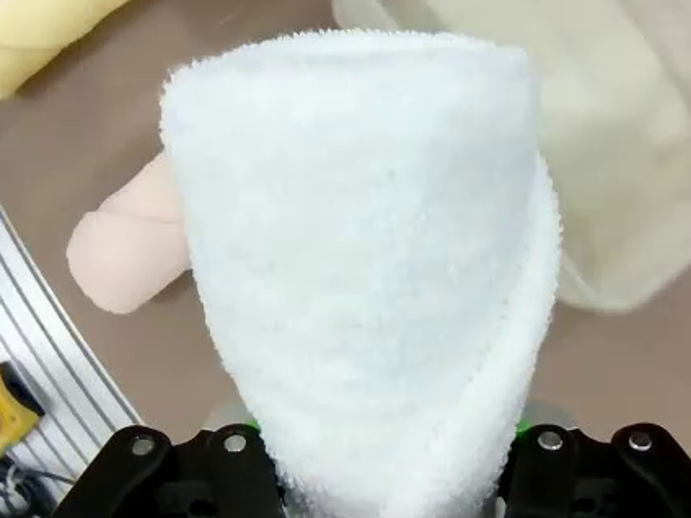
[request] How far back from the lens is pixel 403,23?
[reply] About 41.5 centimetres
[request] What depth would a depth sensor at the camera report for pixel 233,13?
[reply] About 42.4 centimetres
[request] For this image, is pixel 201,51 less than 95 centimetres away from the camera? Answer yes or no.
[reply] Yes
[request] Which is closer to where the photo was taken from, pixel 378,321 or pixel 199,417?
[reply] Pixel 378,321
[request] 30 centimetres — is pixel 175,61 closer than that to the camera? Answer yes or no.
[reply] No
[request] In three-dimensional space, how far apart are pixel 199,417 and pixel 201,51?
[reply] About 28.5 centimetres
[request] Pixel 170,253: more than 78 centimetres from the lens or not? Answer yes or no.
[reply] No
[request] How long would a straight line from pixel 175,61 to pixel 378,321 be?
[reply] About 40.0 centimetres
